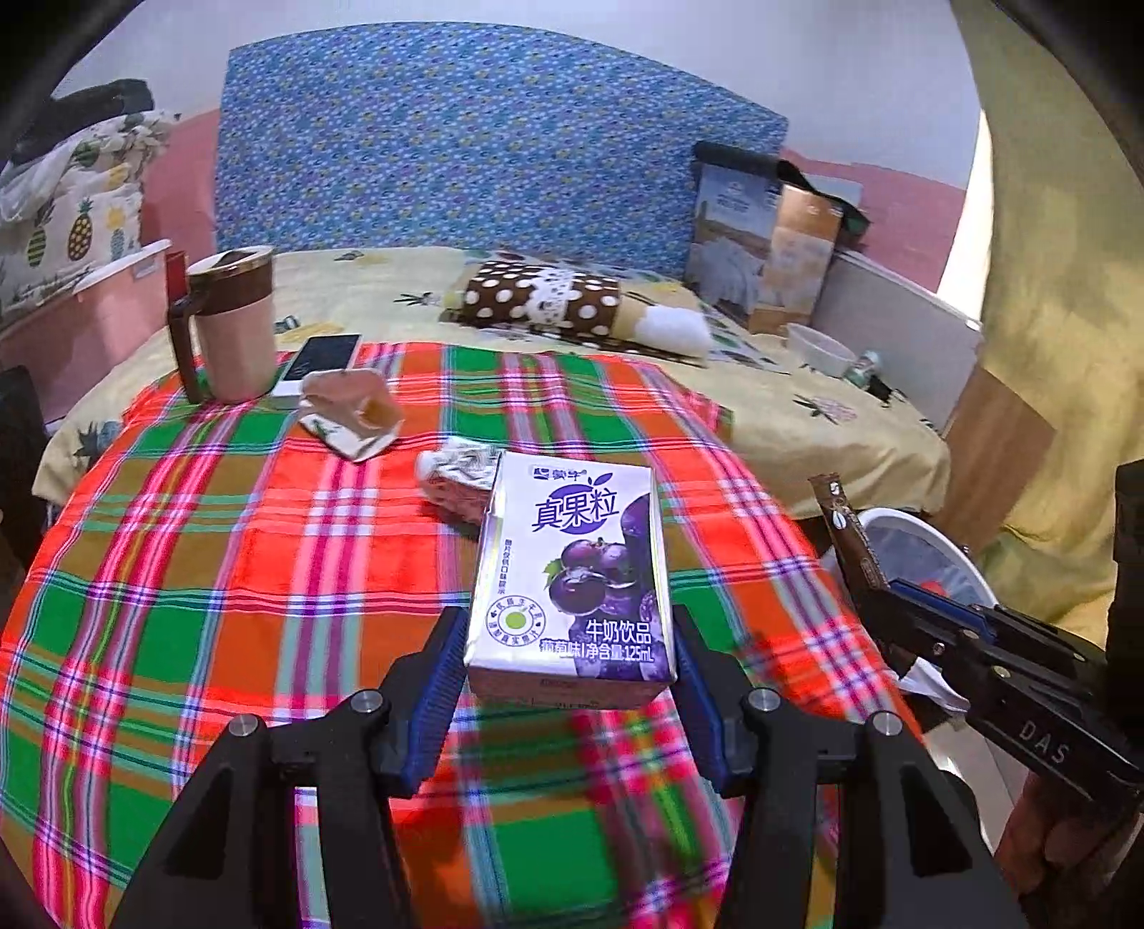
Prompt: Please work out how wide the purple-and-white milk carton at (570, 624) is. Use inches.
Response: 1.9 in

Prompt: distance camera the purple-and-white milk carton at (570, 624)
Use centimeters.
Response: 10.1 cm

